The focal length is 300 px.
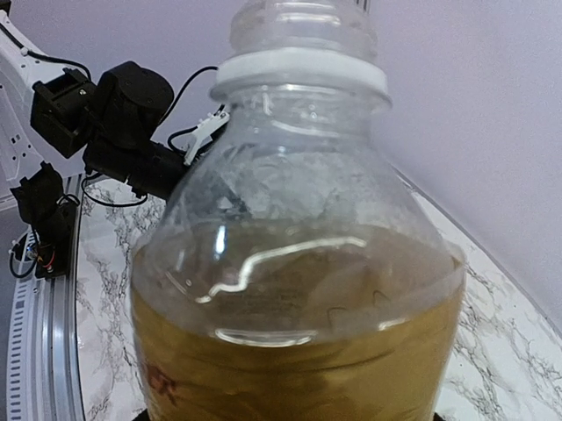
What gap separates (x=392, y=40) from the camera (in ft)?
2.028

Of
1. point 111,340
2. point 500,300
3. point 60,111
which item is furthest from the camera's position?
point 500,300

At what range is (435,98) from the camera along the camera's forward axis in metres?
0.562

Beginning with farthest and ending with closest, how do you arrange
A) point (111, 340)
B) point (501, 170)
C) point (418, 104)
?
point (418, 104)
point (501, 170)
point (111, 340)

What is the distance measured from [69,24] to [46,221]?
0.386m

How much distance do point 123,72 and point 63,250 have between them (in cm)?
37.5

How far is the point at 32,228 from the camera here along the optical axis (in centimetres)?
42.0

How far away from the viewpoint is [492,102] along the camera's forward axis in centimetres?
43.5

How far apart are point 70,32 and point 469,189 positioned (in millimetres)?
871

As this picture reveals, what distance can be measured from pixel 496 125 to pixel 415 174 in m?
0.252

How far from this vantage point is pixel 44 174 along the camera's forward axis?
1.285ft

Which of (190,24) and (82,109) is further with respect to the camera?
(190,24)

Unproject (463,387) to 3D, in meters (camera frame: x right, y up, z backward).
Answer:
(0.254, -0.240, -0.301)

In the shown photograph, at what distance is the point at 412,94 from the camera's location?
61.6 centimetres

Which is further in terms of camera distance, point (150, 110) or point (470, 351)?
point (470, 351)

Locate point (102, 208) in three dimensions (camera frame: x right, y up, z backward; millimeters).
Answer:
(-348, 0, -549)

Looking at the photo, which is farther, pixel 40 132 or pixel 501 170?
pixel 501 170

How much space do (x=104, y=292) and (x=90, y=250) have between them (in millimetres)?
105

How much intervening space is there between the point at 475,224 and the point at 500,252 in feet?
0.262

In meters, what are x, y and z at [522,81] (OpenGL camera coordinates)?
(0.426, 0.218, -0.364)

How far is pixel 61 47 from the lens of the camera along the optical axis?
1.462 feet

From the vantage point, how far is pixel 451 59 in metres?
0.488

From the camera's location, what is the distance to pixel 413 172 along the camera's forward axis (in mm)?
677
